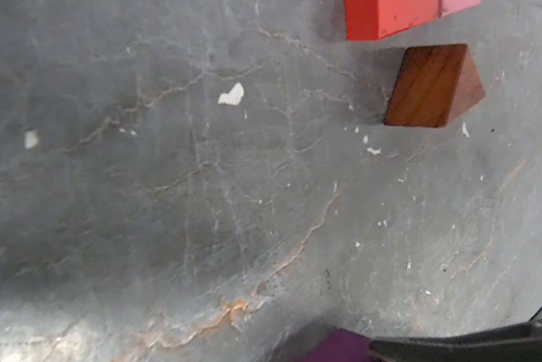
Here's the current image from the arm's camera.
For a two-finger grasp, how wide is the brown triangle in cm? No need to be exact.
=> 4 centimeters.
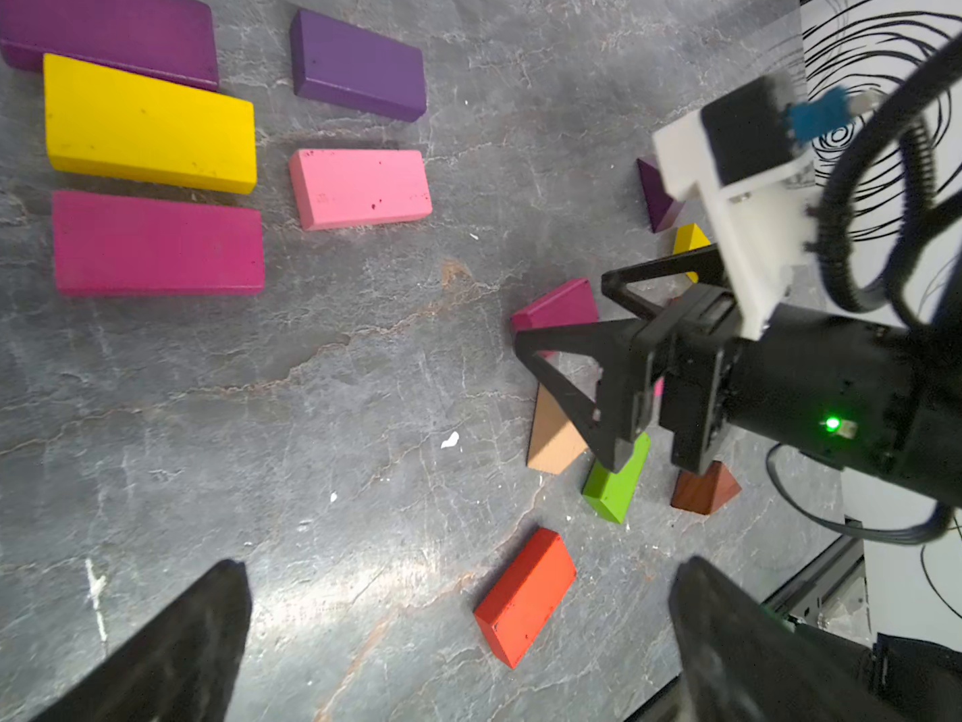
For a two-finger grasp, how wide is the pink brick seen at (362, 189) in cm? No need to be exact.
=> 3 centimeters.
